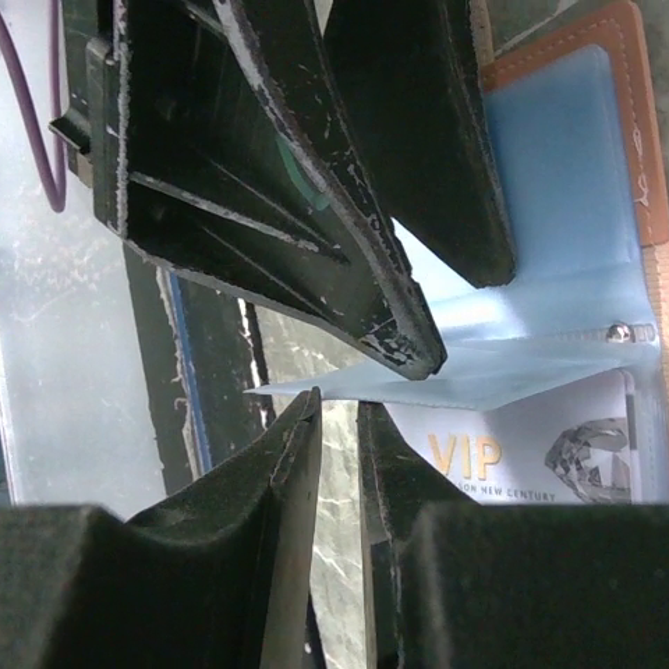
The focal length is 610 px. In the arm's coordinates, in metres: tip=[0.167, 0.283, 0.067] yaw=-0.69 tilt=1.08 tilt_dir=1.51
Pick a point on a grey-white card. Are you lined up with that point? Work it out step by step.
Grey-white card: pixel (534, 435)
Spot straight below the gripper: (480, 382)
Error right in the picture ≈ 0.019 m
Error up in the picture ≈ -0.013 m
Picture right, in the arm's axes = (cos(yaw), sin(yaw)) = (cos(-0.69), sin(-0.69)) = (0.771, -0.637)
Picture up, in the arm's axes = (-sin(yaw), cos(yaw)) = (0.637, 0.771)
Move = error right * picture right + error up * picture up = 0.019 * (0.771, -0.637) + (-0.013) * (0.637, 0.771) = (0.006, -0.022) m
New position = tip + move = (0.167, 0.283) + (0.006, -0.022) = (0.173, 0.261) m
Distance to move = sqrt(0.006^2 + (-0.022)^2) = 0.023 m
Lined up (within 0.02 m)? 0.023 >= 0.02, so no
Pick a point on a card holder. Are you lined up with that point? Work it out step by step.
Card holder: pixel (567, 181)
Spot straight below the gripper: (480, 382)
Error right in the picture ≈ 0.030 m
Error up in the picture ≈ 0.057 m
Picture right, in the arm's axes = (cos(yaw), sin(yaw)) = (cos(-0.69), sin(-0.69)) = (0.771, -0.637)
Picture up, in the arm's axes = (-sin(yaw), cos(yaw)) = (0.637, 0.771)
Move = error right * picture right + error up * picture up = 0.030 * (0.771, -0.637) + 0.057 * (0.637, 0.771) = (0.059, 0.025) m
New position = tip + move = (0.167, 0.283) + (0.059, 0.025) = (0.226, 0.308) m
Distance to move = sqrt(0.059^2 + 0.025^2) = 0.064 m
Lined up (within 0.02 m)? 0.064 >= 0.02, so no
